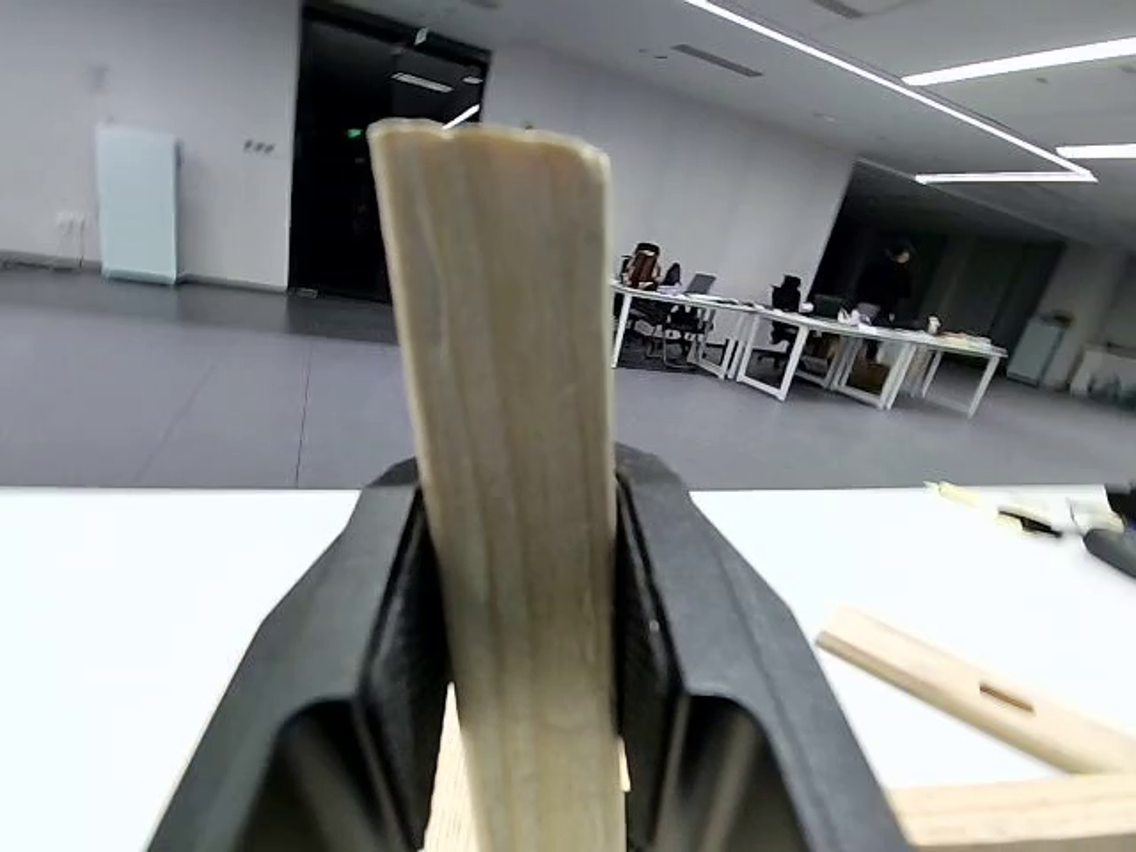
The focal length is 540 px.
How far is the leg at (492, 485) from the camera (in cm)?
7.2
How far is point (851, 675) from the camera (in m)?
0.383
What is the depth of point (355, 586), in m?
0.062
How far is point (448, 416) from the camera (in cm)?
6.8
